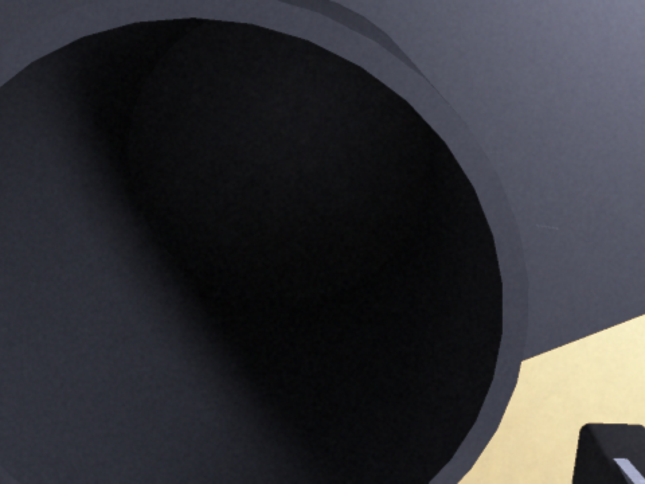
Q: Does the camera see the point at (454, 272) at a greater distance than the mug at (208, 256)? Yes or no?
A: no
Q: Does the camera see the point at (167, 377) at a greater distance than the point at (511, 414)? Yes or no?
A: no
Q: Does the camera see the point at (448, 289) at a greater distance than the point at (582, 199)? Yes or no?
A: no
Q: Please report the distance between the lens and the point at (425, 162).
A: around 17.2 centimeters
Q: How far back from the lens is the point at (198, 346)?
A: around 15.5 centimeters
